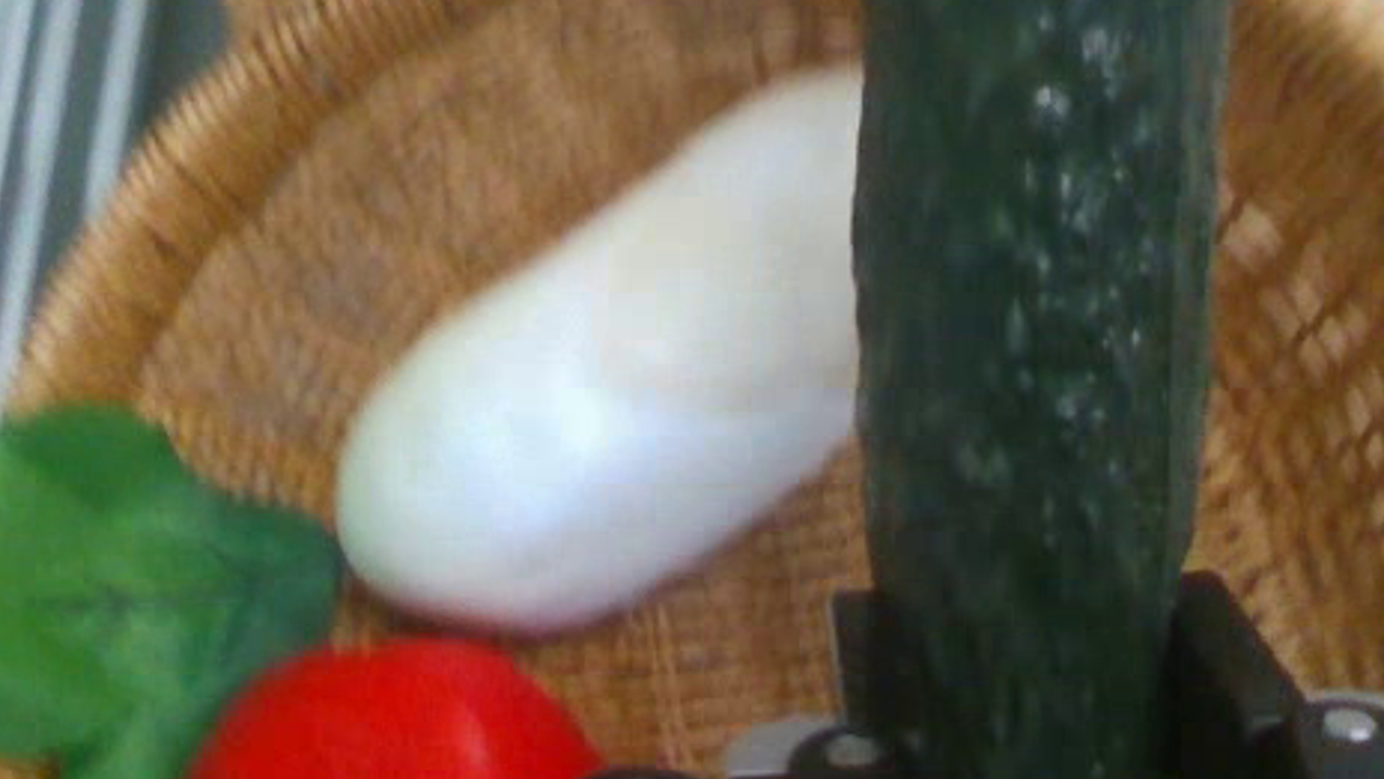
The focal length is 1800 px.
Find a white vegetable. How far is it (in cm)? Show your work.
Location: (621, 404)
Edges: (554, 248), (753, 517)
Size in pixels = √((753 - 554)² + (517 - 248)²) = 335 px
Physical size ≈ 5.7 cm
Depth = focal length × physical size / size in pixels = 1800 × 5.7 / 335 = 30.6 cm
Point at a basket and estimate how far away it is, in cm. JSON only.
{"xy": [428, 97], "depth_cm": 32.6}
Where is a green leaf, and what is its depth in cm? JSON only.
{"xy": [52, 589], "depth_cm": 29.5}
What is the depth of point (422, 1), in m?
0.308
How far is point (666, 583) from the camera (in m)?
0.325
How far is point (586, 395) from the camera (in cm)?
28.7
